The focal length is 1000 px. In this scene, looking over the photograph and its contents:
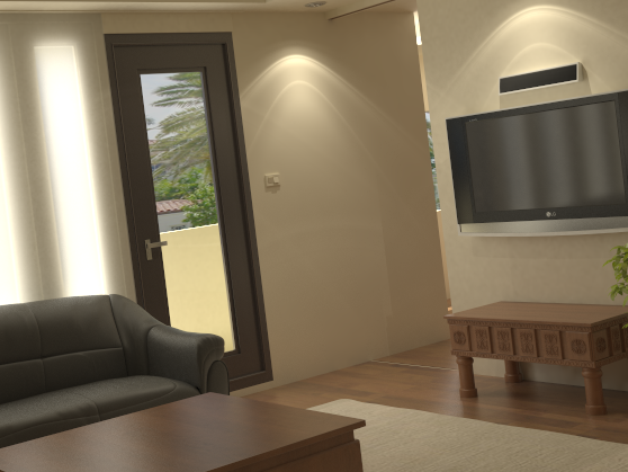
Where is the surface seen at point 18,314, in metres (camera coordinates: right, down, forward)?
(-1.61, 0.43, 5.34)

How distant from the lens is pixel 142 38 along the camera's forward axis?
6.32 metres

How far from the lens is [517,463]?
15.6 feet

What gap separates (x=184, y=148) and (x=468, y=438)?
2669 millimetres

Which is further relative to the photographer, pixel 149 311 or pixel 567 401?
pixel 149 311

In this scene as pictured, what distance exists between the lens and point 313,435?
3.74 m

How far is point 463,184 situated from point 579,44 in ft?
3.69

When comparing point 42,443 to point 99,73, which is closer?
point 42,443

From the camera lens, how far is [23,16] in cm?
576

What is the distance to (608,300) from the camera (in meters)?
5.90

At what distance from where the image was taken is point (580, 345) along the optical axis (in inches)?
214

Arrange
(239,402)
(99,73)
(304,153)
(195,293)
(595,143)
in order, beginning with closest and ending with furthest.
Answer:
(239,402), (595,143), (99,73), (195,293), (304,153)

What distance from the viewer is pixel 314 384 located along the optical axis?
6906 mm

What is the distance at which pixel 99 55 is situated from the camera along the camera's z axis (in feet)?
20.0

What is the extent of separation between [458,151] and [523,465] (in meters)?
2.33

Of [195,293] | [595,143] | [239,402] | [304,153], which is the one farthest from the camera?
[304,153]

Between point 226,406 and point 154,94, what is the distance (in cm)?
274

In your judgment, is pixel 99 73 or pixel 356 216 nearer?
pixel 99 73

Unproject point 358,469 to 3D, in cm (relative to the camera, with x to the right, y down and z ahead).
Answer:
(17, 89, 389)

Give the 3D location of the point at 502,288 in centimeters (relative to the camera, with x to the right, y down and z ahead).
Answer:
(118, 33, 646)

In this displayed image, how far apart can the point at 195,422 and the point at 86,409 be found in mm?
975

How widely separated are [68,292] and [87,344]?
0.52 meters

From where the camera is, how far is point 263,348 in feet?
22.6
